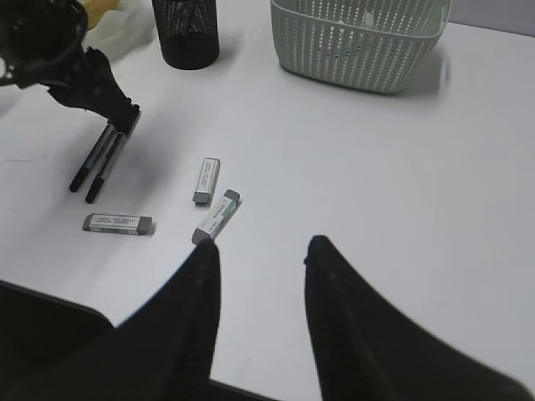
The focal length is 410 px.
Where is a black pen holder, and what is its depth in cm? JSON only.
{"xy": [185, 28], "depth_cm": 48.3}
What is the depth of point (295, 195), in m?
0.40
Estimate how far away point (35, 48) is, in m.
0.26
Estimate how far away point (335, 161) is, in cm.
43.2
